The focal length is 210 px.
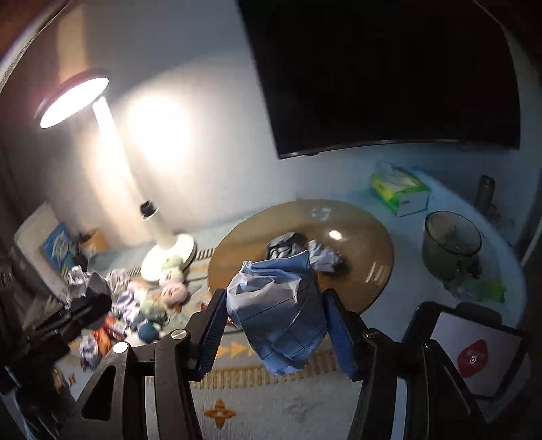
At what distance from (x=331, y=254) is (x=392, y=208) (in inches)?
9.12

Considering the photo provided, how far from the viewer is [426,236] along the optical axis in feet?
0.84

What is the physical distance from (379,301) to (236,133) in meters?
0.42

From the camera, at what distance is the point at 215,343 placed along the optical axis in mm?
86

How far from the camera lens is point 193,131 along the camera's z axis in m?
0.39

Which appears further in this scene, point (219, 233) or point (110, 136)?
point (219, 233)

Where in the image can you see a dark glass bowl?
[452, 241]

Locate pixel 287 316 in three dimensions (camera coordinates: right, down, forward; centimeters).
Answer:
(0.7, 3.9, 10.1)

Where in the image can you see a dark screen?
(389, 74)

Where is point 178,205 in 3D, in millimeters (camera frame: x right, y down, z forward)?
(-247, -90, 499)

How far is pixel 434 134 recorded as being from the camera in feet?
1.01

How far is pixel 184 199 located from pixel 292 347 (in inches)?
19.00

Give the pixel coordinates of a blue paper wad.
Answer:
(280,311)

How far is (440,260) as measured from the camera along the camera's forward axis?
23.5 cm

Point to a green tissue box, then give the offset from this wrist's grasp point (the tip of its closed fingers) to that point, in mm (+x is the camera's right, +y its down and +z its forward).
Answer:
(400, 189), offset (273, -145, 254)

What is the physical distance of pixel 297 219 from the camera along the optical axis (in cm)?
38.2

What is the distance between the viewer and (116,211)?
0.48m

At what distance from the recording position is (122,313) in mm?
317

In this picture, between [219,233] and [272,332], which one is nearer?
[272,332]

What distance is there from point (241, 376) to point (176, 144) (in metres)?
0.47

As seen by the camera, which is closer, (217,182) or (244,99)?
(244,99)

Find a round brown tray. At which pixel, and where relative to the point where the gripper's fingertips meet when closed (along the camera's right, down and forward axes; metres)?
(369, 257), offset (0.135, -0.012, 0.145)
